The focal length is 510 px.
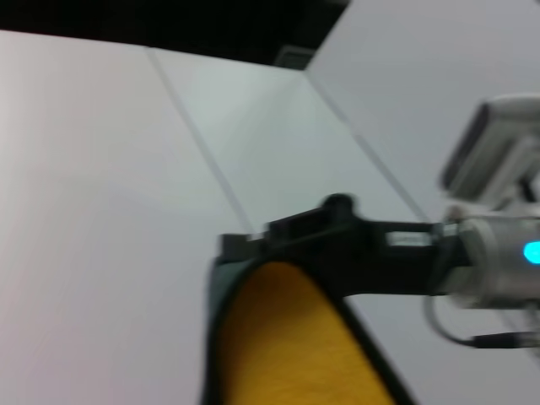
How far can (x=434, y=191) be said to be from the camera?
0.972 m

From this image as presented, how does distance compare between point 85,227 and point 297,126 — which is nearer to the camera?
point 85,227

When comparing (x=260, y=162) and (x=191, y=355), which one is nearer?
(x=191, y=355)

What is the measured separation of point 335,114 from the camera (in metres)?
1.114

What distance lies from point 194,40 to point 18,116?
1.890 metres

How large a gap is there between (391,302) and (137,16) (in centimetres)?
189.1

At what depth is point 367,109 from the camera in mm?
1072

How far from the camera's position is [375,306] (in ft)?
2.484

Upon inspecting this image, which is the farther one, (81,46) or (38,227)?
(81,46)

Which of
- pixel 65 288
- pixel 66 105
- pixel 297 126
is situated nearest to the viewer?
pixel 65 288

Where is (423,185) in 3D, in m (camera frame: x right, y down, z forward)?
(0.303, -0.038, 0.987)

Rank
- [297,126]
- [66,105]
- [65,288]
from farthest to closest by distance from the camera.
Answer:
[297,126], [66,105], [65,288]

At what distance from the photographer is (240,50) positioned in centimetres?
261.7

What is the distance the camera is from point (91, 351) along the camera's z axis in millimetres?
510

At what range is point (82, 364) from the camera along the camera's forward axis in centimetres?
49.6

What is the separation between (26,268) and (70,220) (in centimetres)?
8.4

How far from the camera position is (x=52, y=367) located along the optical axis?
19.01 inches

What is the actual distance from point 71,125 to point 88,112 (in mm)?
43

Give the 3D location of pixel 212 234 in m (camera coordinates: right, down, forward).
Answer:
(-0.071, 0.041, 0.695)

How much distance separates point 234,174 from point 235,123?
5.50 inches

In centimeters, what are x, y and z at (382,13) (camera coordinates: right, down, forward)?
(23.9, -38.7, 104.9)

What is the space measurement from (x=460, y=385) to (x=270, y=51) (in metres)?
2.267

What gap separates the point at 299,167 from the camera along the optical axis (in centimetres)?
90.9
